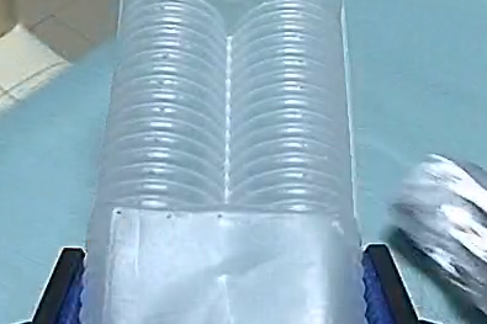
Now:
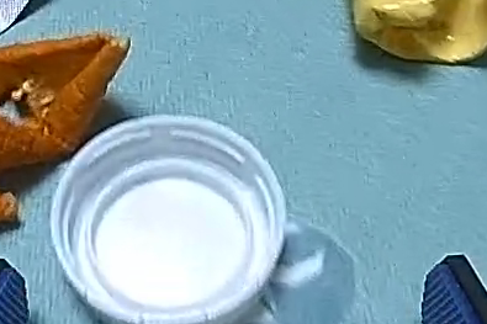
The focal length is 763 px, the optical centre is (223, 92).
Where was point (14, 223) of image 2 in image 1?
out of view
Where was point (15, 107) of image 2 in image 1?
out of view
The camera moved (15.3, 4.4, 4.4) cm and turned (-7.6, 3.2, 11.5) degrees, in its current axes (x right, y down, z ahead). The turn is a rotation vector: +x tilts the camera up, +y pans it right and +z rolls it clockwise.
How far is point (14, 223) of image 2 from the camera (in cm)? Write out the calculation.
In image 1: out of view, so can't triangulate
Depth: about 13.6 cm
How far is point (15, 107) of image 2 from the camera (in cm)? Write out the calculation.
In image 1: out of view, so can't triangulate
Depth: about 14.9 cm
